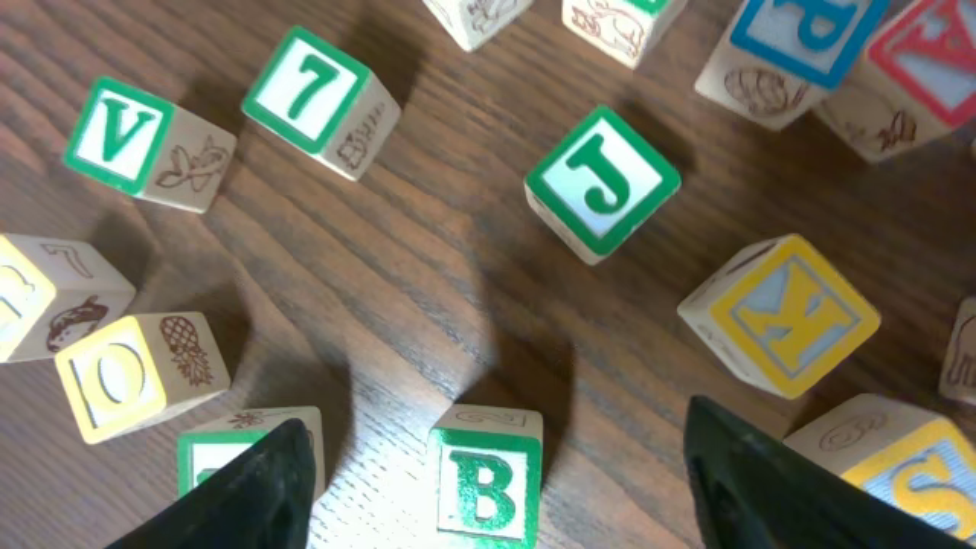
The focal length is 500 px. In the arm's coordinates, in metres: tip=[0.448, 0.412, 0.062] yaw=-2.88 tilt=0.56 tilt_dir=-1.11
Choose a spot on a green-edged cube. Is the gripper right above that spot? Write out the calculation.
Green-edged cube: at (604, 180)
Where the gripper would land: (500, 418)
Offset right in the picture ≈ 0.028 m
Offset up in the picture ≈ 0.063 m
Picture right, in the arm's axes = (cos(yaw), sin(yaw)) = (cos(-2.88), sin(-2.88)) = (-0.966, -0.259)
Picture up, in the arm's axes = (-sin(yaw), cos(yaw)) = (0.259, -0.966)
Move = offset right × picture right + offset up × picture up = 0.028 × (-0.966, -0.259) + 0.063 × (0.259, -0.966) = (-0.011, -0.068) m
Goal = tip + move = (0.448, 0.412) + (-0.011, -0.068) = (0.437, 0.344) m
Distance to move = √((-0.011)² + (-0.068)²) = 0.069 m
Lined up (within 0.02 m)? 0.069 ≥ 0.02, so no
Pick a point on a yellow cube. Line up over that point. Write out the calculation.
Yellow cube: at (144, 368)
Where the gripper would land: (500, 418)
Offset right in the picture ≈ -0.103 m
Offset up in the picture ≈ 0.012 m
Picture right, in the arm's axes = (cos(yaw), sin(yaw)) = (cos(-2.88), sin(-2.88)) = (-0.966, -0.259)
Picture up, in the arm's axes = (-sin(yaw), cos(yaw)) = (0.259, -0.966)
Move = offset right × picture right + offset up × picture up = -0.103 × (-0.966, -0.259) + 0.012 × (0.259, -0.966) = (0.103, 0.015) m
Goal = tip + move = (0.448, 0.412) + (0.103, 0.015) = (0.551, 0.427) m
Distance to move = √(0.103² + 0.015²) = 0.104 m
Lined up before the move (within 0.02 m)? 0.104 ≥ 0.02, so no
